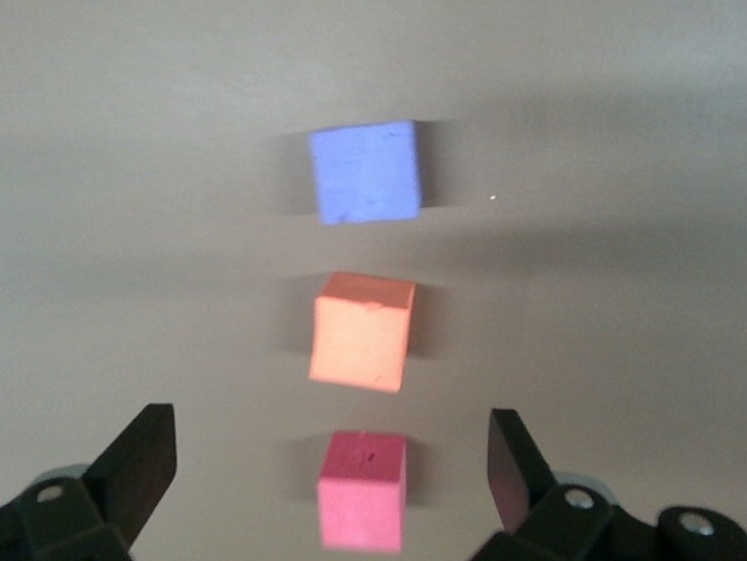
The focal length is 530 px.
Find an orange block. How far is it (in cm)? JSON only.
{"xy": [362, 332], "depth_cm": 35.4}
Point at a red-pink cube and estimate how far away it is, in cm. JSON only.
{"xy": [362, 491], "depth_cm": 38.3}
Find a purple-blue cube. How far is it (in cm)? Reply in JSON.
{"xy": [365, 172], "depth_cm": 32.4}
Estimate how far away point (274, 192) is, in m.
0.395
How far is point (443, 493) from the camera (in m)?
0.440
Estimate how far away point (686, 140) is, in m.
0.349
